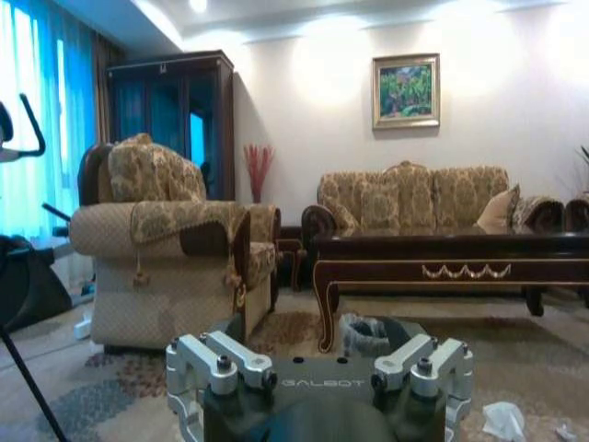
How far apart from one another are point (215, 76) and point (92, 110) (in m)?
1.627

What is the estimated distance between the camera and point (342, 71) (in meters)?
3.702

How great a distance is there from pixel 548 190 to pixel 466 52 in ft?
4.932

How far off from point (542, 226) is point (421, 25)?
216.0 cm

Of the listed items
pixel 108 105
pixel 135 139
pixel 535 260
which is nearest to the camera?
pixel 535 260

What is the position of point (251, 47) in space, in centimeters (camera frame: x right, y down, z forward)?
(-62.8, -170.8, 387.9)

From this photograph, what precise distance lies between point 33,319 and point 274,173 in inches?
101.18

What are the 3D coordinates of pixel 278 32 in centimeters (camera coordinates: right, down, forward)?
(-27.4, -182.5, 382.1)

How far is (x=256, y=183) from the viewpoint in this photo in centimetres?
372.3

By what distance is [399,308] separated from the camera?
241.9 centimetres

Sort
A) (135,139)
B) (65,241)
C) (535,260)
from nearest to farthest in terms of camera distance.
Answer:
1. (535,260)
2. (135,139)
3. (65,241)

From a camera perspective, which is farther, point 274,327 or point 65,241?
point 65,241

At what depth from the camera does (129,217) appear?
1584 millimetres

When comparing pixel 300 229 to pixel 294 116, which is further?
pixel 294 116

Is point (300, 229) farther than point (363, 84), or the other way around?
point (363, 84)

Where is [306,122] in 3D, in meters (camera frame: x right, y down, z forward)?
(0.082, -0.949, 3.778)

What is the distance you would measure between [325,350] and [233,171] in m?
2.608

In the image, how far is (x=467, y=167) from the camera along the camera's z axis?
3.323 metres

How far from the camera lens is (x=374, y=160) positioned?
3658 millimetres

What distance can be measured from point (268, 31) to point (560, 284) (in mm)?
3584

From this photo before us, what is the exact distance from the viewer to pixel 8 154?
2.190 m

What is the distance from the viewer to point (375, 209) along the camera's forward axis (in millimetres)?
3181

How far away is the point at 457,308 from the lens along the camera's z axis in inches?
94.66
